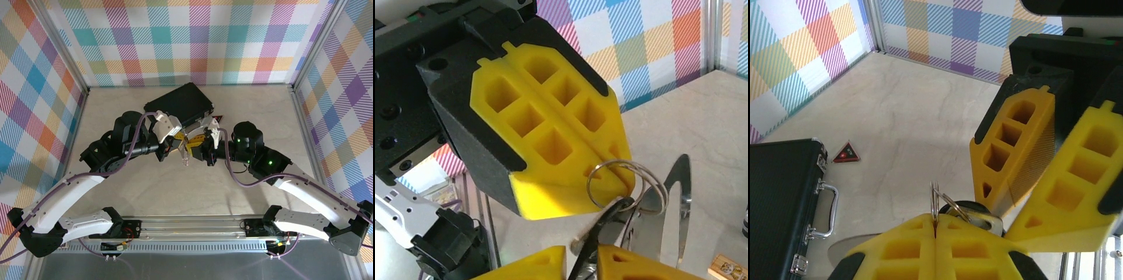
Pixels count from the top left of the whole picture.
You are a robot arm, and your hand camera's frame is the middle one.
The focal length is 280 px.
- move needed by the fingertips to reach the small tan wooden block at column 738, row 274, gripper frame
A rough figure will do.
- 21 cm right, 23 cm down, 19 cm forward
